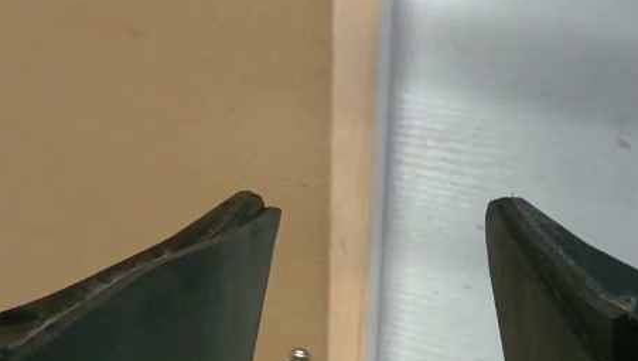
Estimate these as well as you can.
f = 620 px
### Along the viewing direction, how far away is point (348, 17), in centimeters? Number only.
19.7

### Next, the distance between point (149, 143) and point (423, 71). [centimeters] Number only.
10.7

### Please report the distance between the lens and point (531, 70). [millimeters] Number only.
193

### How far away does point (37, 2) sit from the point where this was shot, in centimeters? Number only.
23.5

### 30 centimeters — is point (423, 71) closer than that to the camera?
yes

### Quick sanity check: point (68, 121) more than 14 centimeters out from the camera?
yes

